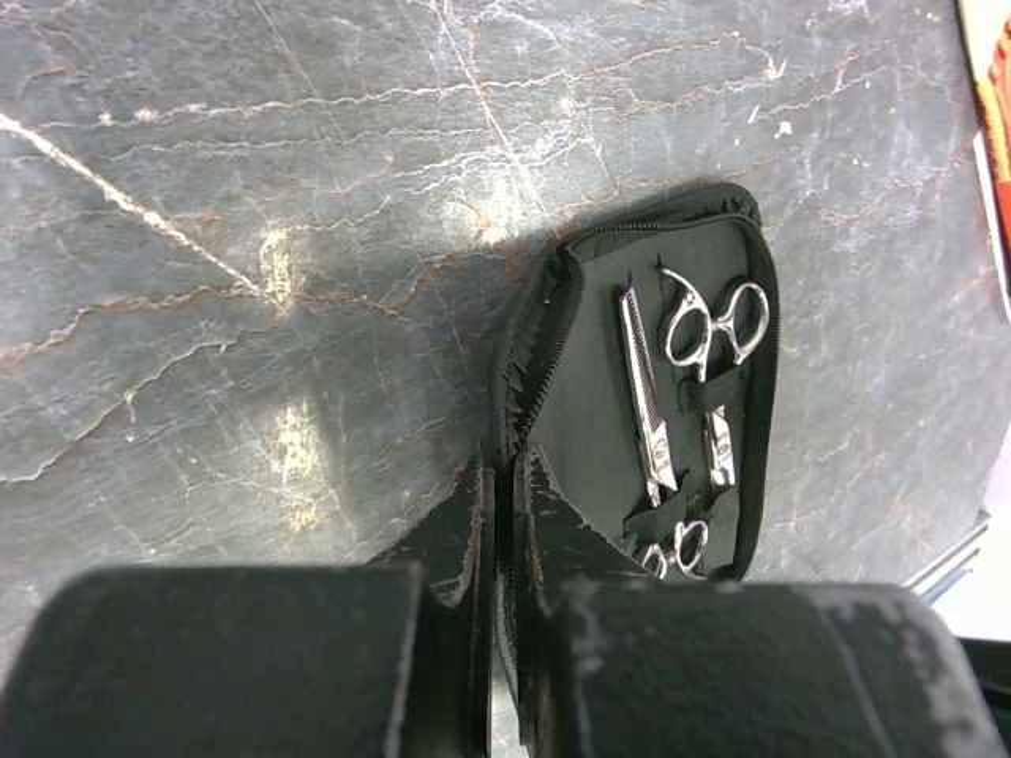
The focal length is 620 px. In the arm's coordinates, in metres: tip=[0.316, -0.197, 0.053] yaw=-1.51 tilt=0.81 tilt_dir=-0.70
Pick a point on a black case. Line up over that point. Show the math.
Black case: pixel (548, 324)
Going straight down, the gripper lands at: (419, 403)
Offset right in the image ≈ 0.041 m
Offset up in the image ≈ 0.021 m
Image right, in the arm's axes = (cos(yaw), sin(yaw)) = (cos(-1.51), sin(-1.51)) = (0.061, -0.998)
Image up, in the arm's axes = (-sin(yaw), cos(yaw)) = (0.998, 0.061)
Move = offset right × image right + offset up × image up = 0.041 × (0.061, -0.998) + 0.021 × (0.998, 0.061) = (0.023, -0.040) m
New position = tip + move = (0.316, -0.197) + (0.023, -0.040) = (0.339, -0.237) m
Length of the move = √(0.023² + (-0.040)²) = 0.046 m
Lined up before the move (within 0.02 m)? 0.046 ≥ 0.02, so no
